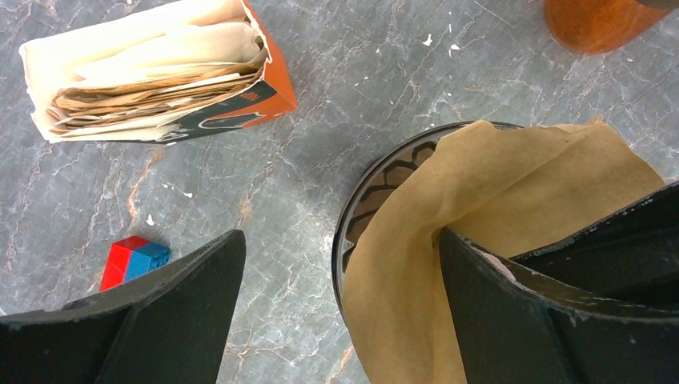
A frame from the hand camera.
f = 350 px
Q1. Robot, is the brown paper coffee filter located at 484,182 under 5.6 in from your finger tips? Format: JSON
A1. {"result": true}

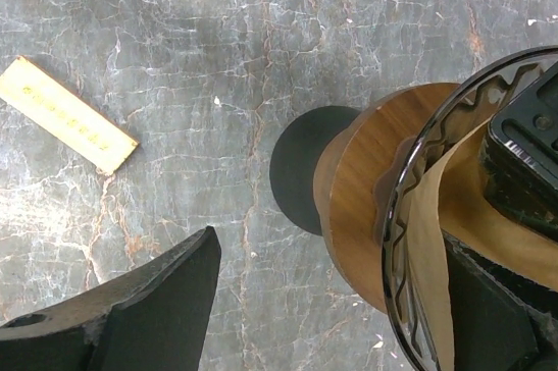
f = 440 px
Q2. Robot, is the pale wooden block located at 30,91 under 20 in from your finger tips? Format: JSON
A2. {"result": true}

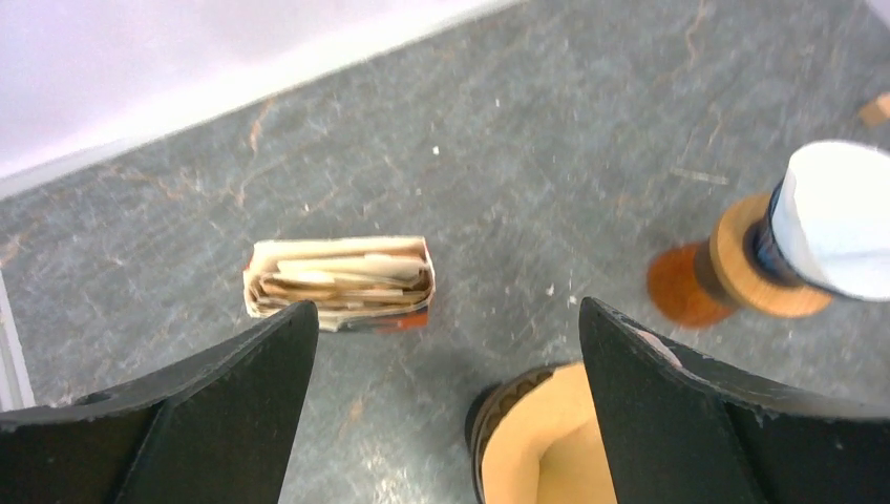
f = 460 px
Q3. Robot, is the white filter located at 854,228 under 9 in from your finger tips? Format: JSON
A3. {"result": false}

